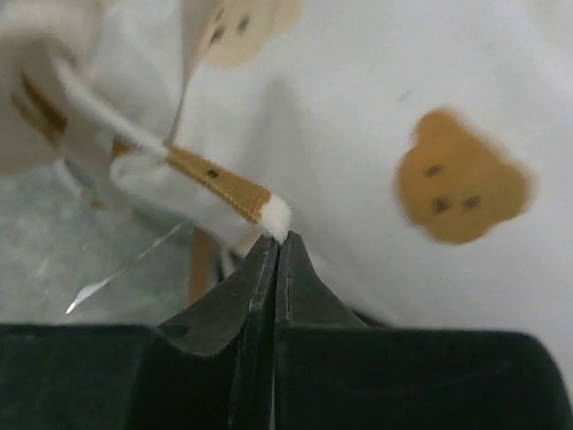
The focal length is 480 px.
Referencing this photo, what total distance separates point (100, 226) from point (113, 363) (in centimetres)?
31.9

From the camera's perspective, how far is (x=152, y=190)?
141mm

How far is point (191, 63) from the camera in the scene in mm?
134

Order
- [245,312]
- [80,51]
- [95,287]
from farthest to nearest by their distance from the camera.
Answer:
[95,287], [80,51], [245,312]

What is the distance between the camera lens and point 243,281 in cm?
10.3

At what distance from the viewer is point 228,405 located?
5.7cm

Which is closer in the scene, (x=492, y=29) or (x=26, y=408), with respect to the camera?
(x=26, y=408)

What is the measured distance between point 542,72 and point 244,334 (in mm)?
115

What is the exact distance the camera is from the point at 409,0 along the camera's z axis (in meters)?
0.130

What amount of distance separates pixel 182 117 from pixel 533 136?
99mm

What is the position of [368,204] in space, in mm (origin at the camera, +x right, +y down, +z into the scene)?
(23, -3, 135)

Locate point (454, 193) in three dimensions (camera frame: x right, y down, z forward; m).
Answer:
(0.047, -0.006, 0.133)

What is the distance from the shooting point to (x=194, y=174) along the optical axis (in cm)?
12.9

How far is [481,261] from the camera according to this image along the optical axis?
136 millimetres

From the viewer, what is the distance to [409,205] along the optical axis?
13.4cm

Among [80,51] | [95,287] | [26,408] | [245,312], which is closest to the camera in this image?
[26,408]

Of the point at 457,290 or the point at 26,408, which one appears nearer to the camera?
the point at 26,408

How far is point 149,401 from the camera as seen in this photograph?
0.118 feet

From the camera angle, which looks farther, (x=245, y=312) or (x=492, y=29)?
(x=492, y=29)

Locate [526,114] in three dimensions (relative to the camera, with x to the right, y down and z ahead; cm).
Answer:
(6.8, -2.8, 13.2)

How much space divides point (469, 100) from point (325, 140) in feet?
0.138

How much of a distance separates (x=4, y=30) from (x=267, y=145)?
73 mm

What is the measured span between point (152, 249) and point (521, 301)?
252 millimetres
